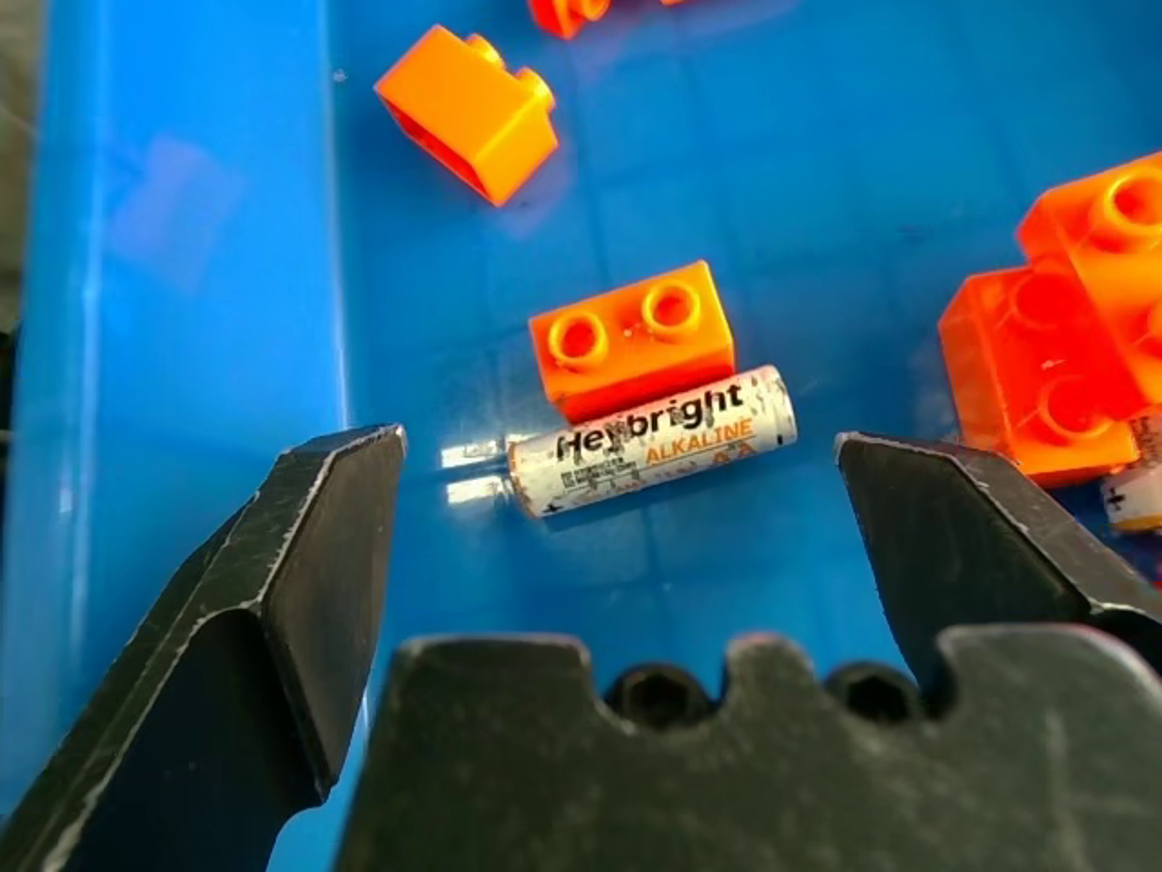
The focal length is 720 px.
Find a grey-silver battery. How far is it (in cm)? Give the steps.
Pixel: (654, 442)
Edge pixels: (512, 487), (788, 401)
Span in pixels = √((788 - 512)² + (487 - 401)²) = 289 px
Actual span ≈ 4.6 cm
Distance = focal length × actual span / span in pixels = 720 × 4.6 / 289 = 11.5 cm
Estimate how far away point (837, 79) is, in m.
0.139
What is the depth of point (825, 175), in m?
0.134
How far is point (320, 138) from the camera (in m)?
0.153
